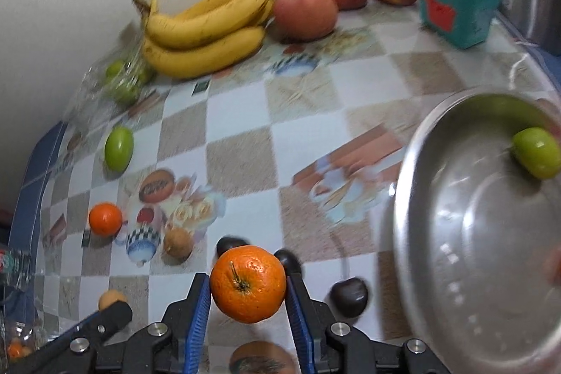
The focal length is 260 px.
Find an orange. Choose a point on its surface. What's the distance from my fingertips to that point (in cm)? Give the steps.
Where the fingertips would meet: at (246, 285), depth ≈ 12.9 cm
Orange: at (247, 277), depth ≈ 10.9 cm
Ahead = object depth - fingertip depth = 10.9 - 12.9 = -2.0 cm
Right of the fingertips ≈ 0.0 cm
Down from the fingertips ≈ -0.9 cm
Distance = sqrt(ahead^2 + right^2 + down^2) = sqrt((-2.0)^2 + 0.0^2 + (-0.9)^2) = 2.2 cm
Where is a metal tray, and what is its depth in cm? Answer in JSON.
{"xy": [462, 198], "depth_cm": 14.1}
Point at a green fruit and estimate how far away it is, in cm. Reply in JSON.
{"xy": [119, 141], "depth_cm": 27.7}
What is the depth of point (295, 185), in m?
0.20
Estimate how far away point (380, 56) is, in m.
0.20
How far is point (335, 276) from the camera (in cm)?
17.0
